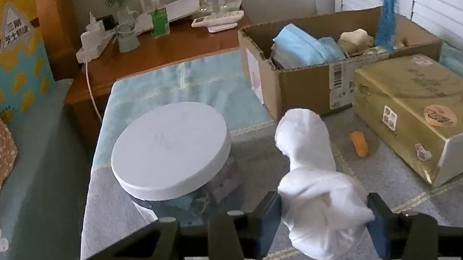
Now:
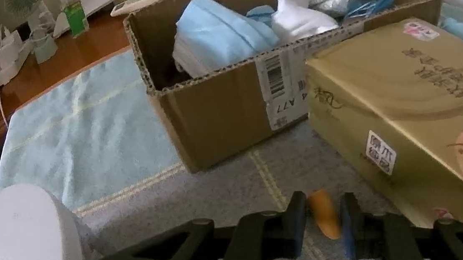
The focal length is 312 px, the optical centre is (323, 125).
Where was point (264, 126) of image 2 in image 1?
[326, 105]
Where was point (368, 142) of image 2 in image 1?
[383, 112]
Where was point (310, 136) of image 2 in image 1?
[352, 116]
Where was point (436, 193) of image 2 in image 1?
[414, 134]
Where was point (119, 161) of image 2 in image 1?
[225, 117]
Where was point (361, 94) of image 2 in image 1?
[382, 86]
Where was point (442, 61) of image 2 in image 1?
[428, 76]
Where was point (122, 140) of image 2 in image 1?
[227, 106]
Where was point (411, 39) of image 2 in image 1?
[414, 64]
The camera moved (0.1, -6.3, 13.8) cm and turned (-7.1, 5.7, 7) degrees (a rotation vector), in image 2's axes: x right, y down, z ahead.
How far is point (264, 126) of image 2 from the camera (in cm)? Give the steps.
Match in image 1: (326, 105)
Lens distortion: small
Corrected for the turn = (326, 105) rotated by (7.1, -5.7, -7) degrees = (290, 67)
Disparity in y = 67 - 126 = -59 px
Pixels from centre = 67 - 125 = -58 px
Depth = (focal length * move down - pixels from centre * move ahead) / disparity = (312 * (-6.3) - (-58) * 13.8) / (-59) = (-1965.6 - (-800.4)) / (-59) = -1165.2 / (-59) = 19.7 cm
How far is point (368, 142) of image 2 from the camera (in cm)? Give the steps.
Match in image 1: (383, 112)
Lens distortion: small
Corrected for the turn = (383, 112) rotated by (7.1, -5.7, -7) degrees = (348, 68)
Disparity in y = 68 - 142 = -74 px
Pixels from centre = 68 - 125 = -57 px
Depth = (focal length * move down - pixels from centre * move ahead) / disparity = (312 * (-6.3) - (-57) * 13.8) / (-74) = (-1965.6 - (-786.6)) / (-74) = -1179 / (-74) = 15.9 cm
